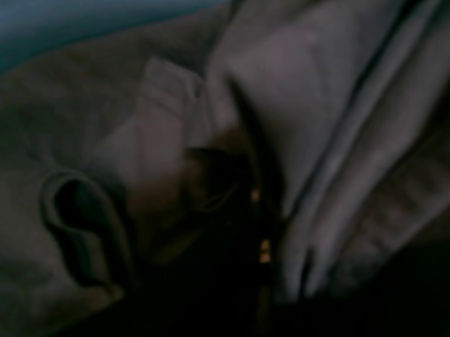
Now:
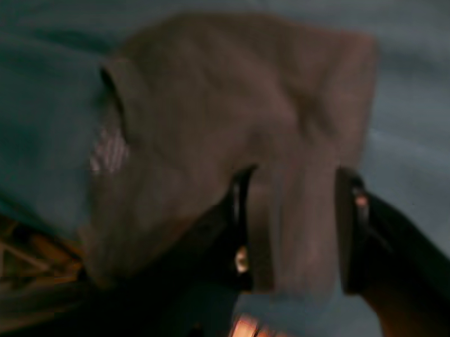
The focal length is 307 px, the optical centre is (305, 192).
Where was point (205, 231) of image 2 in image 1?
on the gripper
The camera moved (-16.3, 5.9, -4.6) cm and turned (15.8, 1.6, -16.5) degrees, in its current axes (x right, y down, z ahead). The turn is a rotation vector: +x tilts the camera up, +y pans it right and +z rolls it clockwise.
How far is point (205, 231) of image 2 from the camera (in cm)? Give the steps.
Same point in image 1: it moves with the camera, so can't triangulate
Depth by eye: about 7.8 cm
